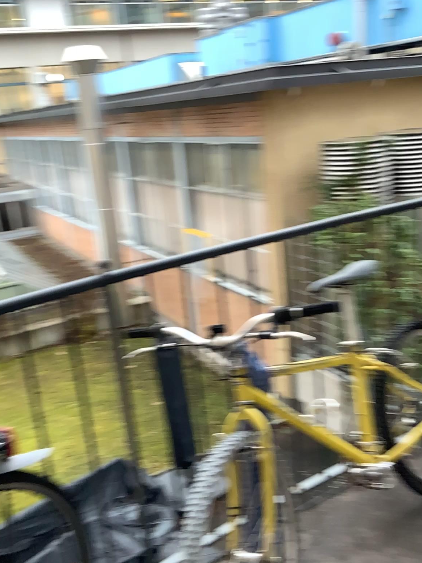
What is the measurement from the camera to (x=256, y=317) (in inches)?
58.0

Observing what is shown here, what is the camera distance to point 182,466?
5.00 ft

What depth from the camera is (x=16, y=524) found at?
4.64ft

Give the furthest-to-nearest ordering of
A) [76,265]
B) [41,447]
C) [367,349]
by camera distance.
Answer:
[367,349] > [76,265] > [41,447]

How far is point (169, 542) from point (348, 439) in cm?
103

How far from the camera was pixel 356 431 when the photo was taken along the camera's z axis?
2070 millimetres

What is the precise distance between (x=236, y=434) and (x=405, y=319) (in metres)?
0.93

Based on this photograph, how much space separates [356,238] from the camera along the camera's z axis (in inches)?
82.0

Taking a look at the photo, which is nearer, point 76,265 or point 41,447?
point 41,447

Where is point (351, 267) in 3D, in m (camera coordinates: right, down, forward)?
(0.48, -0.05, 2.01)

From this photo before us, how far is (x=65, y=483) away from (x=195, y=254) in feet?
2.40

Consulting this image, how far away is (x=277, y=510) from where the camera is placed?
2.04 metres

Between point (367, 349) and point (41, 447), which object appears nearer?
point (41, 447)

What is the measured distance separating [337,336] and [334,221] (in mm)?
396

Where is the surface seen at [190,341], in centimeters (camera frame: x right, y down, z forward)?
(-5, 16, 154)

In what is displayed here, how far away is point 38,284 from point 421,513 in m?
1.51

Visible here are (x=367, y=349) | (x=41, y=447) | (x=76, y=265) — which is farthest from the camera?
(x=367, y=349)

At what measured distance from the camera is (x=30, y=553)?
4.68 ft

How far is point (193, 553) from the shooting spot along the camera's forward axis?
134 centimetres

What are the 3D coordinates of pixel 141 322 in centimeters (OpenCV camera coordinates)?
(-20, 12, 163)

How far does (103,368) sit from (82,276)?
0.85 feet

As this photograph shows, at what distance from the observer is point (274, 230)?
208 cm
